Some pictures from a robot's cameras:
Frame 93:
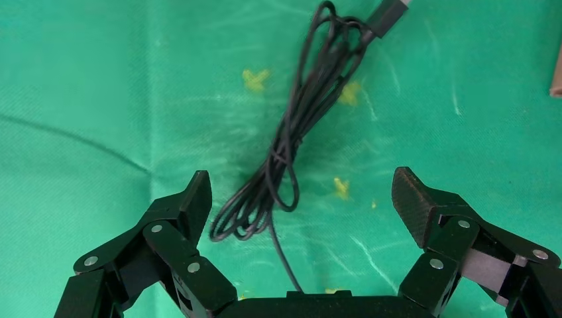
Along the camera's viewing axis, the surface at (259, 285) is 19 cm out.
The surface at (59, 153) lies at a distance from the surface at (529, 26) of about 29 cm.
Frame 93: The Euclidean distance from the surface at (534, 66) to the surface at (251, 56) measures 18 cm.
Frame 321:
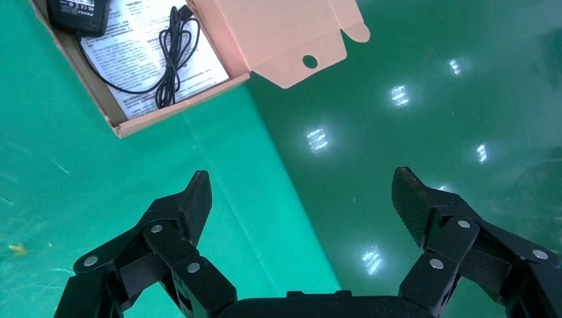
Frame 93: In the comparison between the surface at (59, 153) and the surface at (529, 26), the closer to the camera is the surface at (59, 153).
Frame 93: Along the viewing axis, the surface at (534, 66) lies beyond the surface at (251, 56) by 3 cm.
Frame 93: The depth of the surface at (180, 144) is 16 cm.
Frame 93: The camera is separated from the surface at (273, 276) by 19 cm.
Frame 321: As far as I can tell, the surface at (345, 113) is 55 cm from the camera.
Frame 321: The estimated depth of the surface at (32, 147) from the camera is 31 cm.
